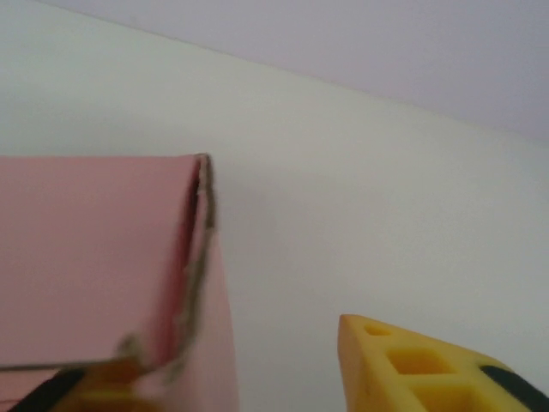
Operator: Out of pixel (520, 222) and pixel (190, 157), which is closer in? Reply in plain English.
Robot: Pixel (190, 157) is nearer the lens.
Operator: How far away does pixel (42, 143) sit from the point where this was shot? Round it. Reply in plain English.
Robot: It's 12 inches away.
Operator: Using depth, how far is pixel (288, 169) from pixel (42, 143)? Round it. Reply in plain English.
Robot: Close to 9 inches.
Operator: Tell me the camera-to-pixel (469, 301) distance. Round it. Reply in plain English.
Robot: The depth is 12 inches.
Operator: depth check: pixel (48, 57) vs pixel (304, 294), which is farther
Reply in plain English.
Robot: The more distant is pixel (48, 57).
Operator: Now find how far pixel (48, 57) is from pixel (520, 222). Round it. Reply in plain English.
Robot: Close to 22 inches.
